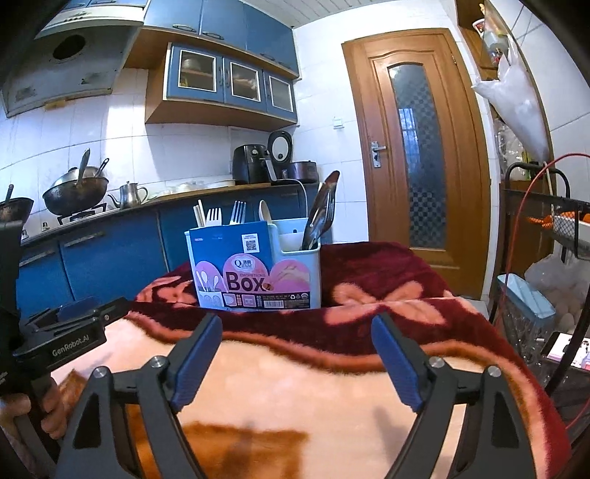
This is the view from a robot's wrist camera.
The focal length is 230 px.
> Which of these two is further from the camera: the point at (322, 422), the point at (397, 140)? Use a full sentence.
Ranking the point at (322, 422) and the point at (397, 140) by depth, the farther comes out as the point at (397, 140).
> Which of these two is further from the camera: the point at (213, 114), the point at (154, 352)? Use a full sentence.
Ranking the point at (213, 114) and the point at (154, 352) by depth, the farther comes out as the point at (213, 114).
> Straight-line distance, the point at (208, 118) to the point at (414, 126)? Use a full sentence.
The segment joining the point at (208, 118) and the point at (414, 126) has a length of 51.8 in.
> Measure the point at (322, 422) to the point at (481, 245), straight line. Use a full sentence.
The Euclidean distance from the point at (322, 422) to the point at (481, 245) measures 59.8 in.
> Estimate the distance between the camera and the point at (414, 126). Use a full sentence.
The distance between the lens and the point at (414, 126) is 44.3 in.
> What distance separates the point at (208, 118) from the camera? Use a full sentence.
From where the picture was taken, the point at (208, 118) is about 46.1 in away.
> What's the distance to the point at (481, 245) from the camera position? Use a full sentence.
The picture puts the point at (481, 245) at a depth of 42.5 in.
